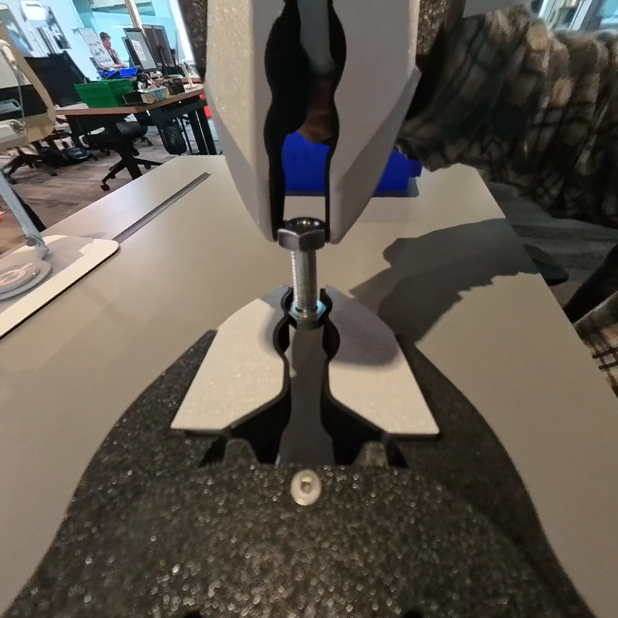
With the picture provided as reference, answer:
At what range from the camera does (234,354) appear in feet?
0.277

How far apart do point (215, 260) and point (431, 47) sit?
327mm

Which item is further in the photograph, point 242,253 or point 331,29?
point 242,253

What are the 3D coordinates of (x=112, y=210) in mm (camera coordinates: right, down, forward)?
(-378, -188, 499)

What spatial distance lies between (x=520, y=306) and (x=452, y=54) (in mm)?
228

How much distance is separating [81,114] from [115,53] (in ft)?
12.219

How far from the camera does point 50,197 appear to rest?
100.95 inches

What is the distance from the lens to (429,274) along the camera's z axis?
311mm

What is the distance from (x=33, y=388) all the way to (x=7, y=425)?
0.033 meters

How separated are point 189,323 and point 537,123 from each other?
1.181ft

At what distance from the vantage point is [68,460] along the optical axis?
7.48 inches

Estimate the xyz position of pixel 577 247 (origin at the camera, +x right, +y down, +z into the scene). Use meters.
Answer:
(1.572, -0.360, 1.515)

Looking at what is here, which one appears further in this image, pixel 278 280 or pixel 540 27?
pixel 278 280

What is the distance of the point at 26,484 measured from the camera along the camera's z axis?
0.592 feet

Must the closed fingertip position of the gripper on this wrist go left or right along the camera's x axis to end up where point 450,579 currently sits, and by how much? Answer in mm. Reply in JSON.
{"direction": "right", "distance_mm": 22}

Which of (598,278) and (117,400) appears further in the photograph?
(598,278)

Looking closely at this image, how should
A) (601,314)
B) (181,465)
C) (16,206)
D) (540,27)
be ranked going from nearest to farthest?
(181,465), (540,27), (601,314), (16,206)

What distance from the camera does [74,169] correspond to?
3.145 metres

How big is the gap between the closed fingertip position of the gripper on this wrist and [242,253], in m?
0.253

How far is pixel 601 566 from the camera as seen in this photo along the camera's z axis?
0.136m

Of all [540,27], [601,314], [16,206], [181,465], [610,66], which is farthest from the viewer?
[16,206]

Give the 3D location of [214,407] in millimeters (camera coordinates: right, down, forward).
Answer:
(-25, 26, 68)

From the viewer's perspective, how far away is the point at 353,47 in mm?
81

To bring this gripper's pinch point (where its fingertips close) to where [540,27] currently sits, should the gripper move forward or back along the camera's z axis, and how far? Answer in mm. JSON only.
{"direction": "forward", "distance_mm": 30}

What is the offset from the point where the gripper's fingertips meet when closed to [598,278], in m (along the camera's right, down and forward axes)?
(0.323, -0.024, 0.146)

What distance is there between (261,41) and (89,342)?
306 millimetres

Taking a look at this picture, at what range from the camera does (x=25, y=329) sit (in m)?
0.288
